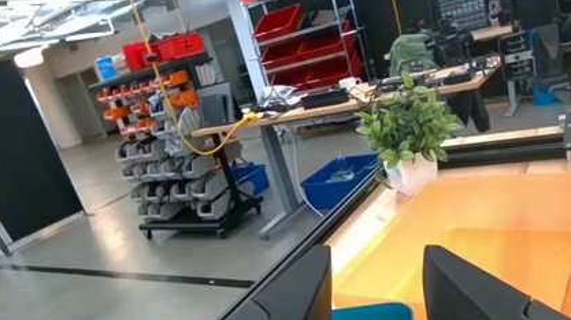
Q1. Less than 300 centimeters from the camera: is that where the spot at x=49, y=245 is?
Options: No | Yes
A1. No

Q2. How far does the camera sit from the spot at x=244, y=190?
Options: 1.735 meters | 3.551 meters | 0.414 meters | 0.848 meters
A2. 3.551 meters

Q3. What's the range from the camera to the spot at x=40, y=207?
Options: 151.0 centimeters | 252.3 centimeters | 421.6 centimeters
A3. 421.6 centimeters

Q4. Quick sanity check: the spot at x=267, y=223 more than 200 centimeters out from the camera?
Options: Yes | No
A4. Yes

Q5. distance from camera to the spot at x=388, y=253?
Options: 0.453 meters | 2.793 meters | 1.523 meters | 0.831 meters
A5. 0.453 meters

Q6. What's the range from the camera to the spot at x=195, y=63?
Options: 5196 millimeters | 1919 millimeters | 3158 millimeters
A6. 3158 millimeters

